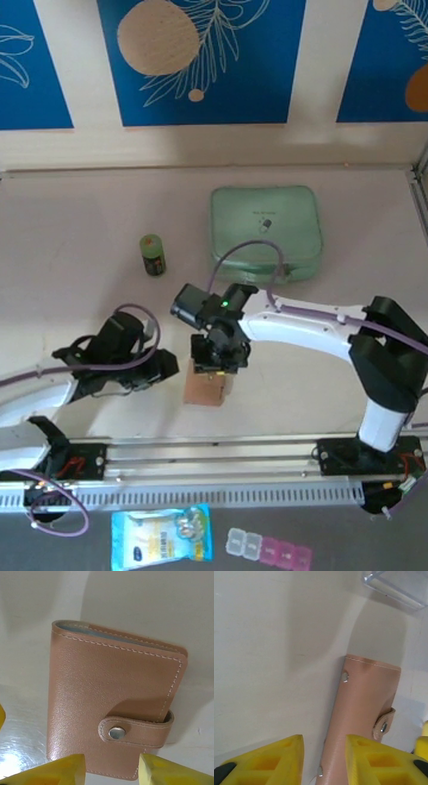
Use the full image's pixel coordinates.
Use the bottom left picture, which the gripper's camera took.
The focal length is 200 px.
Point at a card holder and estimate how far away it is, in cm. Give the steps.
Location: (115, 703)
Endpoints: (49, 687), (173, 718)
Size in the image = √((173 - 49)² + (718 - 687)²) = 128 px
True size ≈ 7.8 cm
Distance = focal length × true size / size in the image = 200 × 7.8 / 128 = 12.2 cm
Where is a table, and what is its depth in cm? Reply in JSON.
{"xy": [19, 748], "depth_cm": 18.5}
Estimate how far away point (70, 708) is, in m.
0.12
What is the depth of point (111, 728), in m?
0.12
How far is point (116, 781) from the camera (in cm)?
17.9
